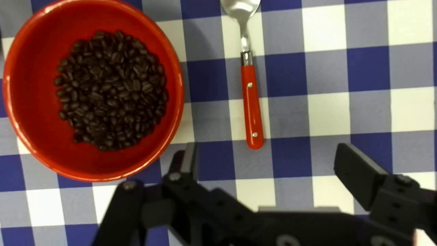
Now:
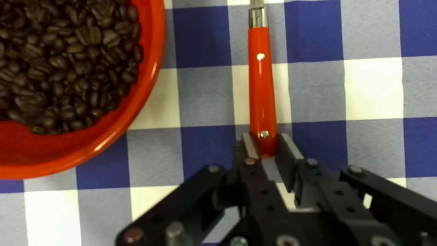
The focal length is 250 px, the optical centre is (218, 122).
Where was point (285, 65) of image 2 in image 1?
[266, 98]
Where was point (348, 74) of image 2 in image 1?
[310, 105]
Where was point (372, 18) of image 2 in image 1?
[328, 65]
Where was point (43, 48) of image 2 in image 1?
[102, 93]
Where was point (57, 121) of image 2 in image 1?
[114, 142]
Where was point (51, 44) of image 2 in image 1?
[108, 91]
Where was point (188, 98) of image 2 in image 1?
[199, 123]
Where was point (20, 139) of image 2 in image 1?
[92, 154]
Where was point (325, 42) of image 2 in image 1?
[294, 82]
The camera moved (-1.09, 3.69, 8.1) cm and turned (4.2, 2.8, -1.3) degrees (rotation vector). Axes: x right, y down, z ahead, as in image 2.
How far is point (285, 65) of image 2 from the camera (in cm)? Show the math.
Match in image 1: (266, 98)
Lens distortion: small
Corrected for the turn = (266, 98) rotated by (-4.2, -2.8, 1.3) degrees = (254, 117)
Parallax in y = 117 - 65 = 52 px
Pixels from centre = 117 - 122 = -5 px
Depth = (focal length * move down - pixels from centre * move ahead) / parallax = (250 * 3.69 - (-5) * 8.1) / 52 = (922.5 - (-40.5)) / 52 = 963 / 52 = 18.5 cm
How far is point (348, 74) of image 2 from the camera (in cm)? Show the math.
Match in image 1: (310, 105)
Lens distortion: small
Corrected for the turn = (310, 105) rotated by (-4.2, -2.8, 1.3) degrees = (296, 125)
Parallax in x = 296 - 348 = -52 px
Pixels from centre = 296 - 218 = 78 px
Depth = (focal length * move right - pixels from centre * move ahead) / parallax = (250 * (-1.09) - 78 * 8.1) / (-52) = (-272.5 - 631.8) / (-52) = -904.3 / (-52) = 17.4 cm
